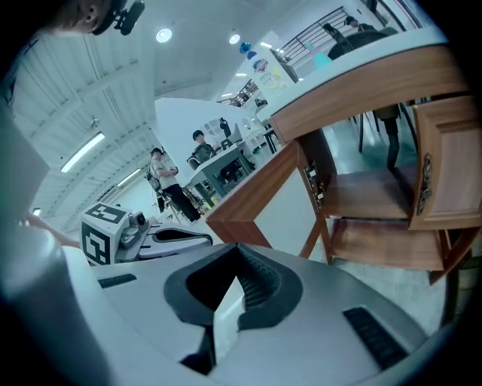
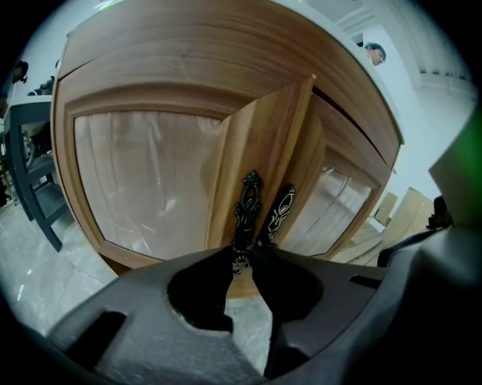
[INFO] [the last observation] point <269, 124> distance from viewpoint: 9 centimetres
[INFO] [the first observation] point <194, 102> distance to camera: 326 centimetres
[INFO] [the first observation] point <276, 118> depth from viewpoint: 23 centimetres
